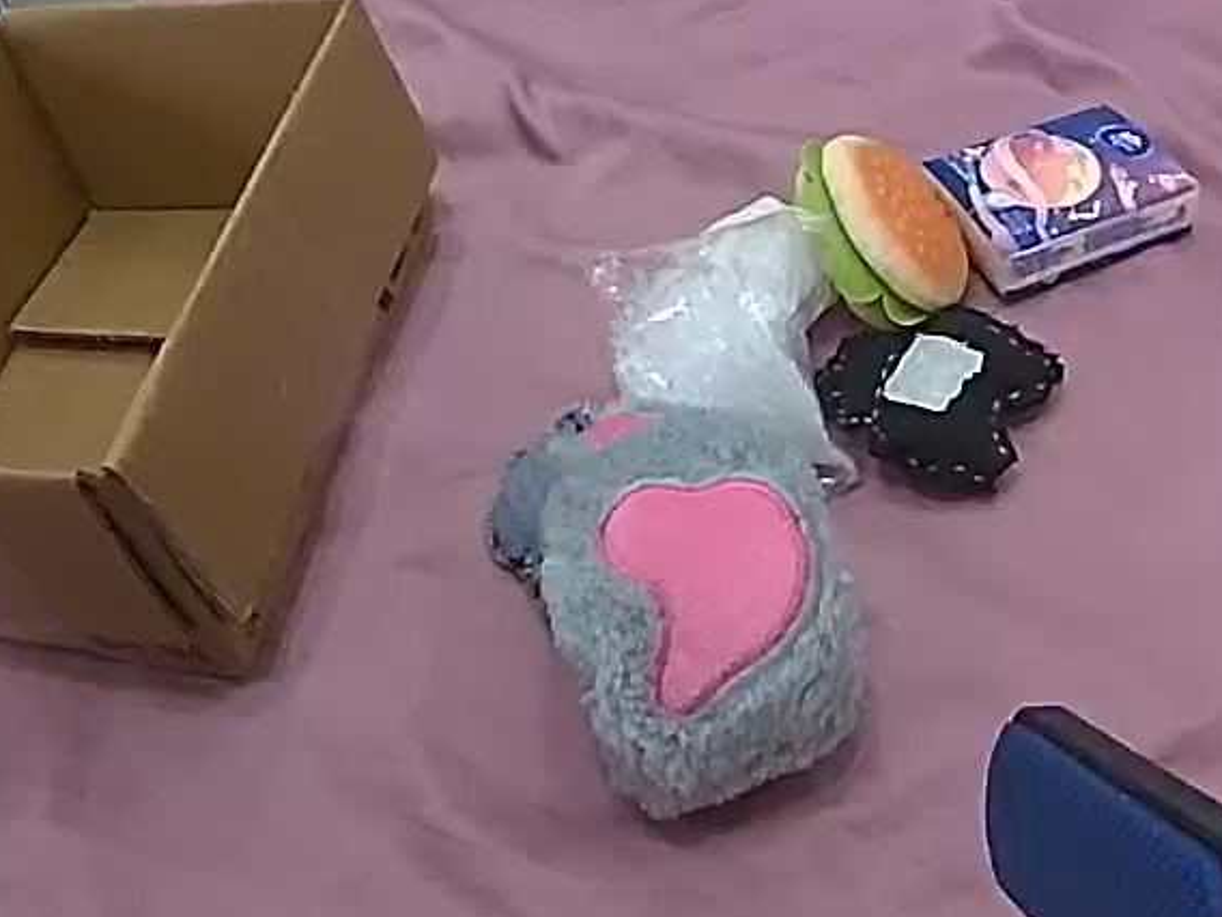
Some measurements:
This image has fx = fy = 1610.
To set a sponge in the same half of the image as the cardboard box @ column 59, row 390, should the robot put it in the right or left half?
Left.
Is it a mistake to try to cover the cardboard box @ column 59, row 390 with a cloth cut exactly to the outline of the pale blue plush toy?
Yes.
